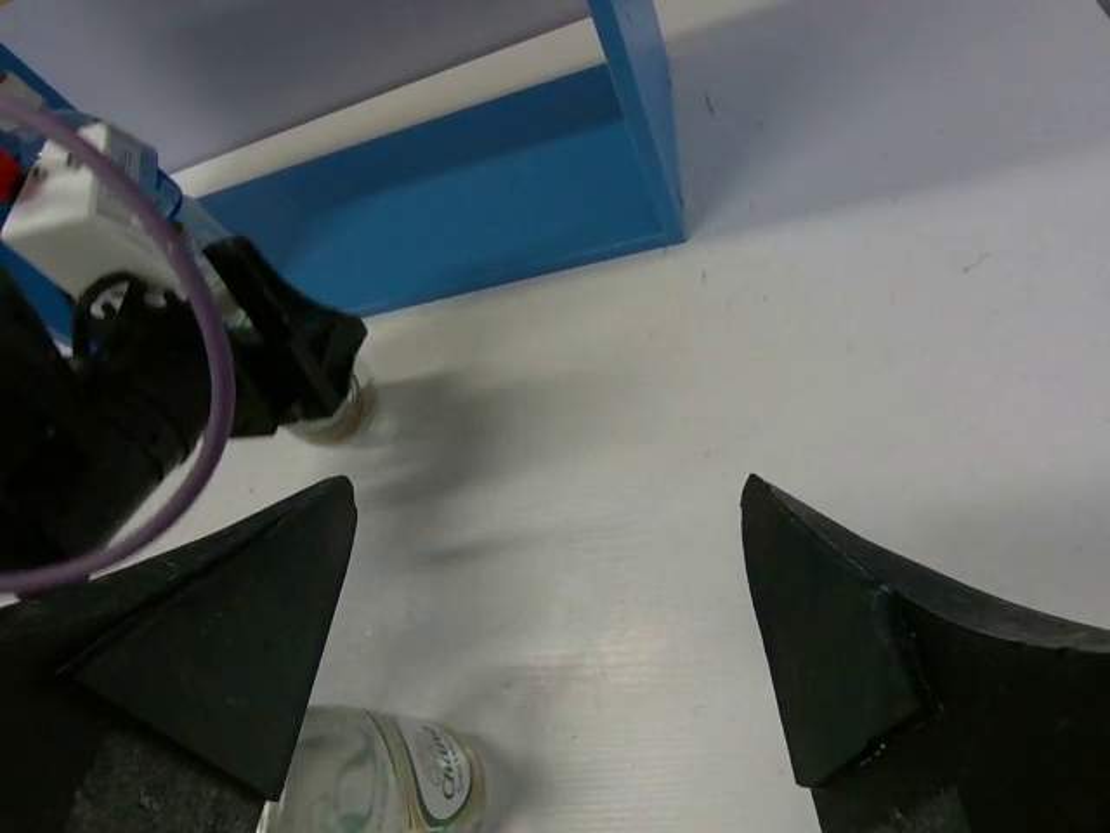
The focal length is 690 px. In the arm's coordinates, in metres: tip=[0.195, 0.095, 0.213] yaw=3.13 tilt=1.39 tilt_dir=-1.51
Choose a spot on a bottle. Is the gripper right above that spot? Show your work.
Bottle: at (368, 773)
Where the gripper would land: (716, 653)
Offset right in the picture ~ -0.116 m
Offset up in the picture ~ -0.052 m
Picture right, in the arm's axes = (cos(yaw), sin(yaw)) = (cos(3.13), sin(3.13)) = (-1.000, 0.012)
Picture up, in the arm's axes = (-sin(yaw), cos(yaw)) = (-0.012, -1.000)
Move = offset right * picture right + offset up * picture up = -0.116 * (-1.000, 0.012) + (-0.052) * (-0.012, -1.000) = (0.117, 0.051) m
New position = tip + move = (0.195, 0.095) + (0.117, 0.051) = (0.312, 0.146) m
Length of the move = sqrt(0.117**2 + 0.051**2) = 0.128 m
Lined up (within 0.02 m)? 0.128 >= 0.02, so no
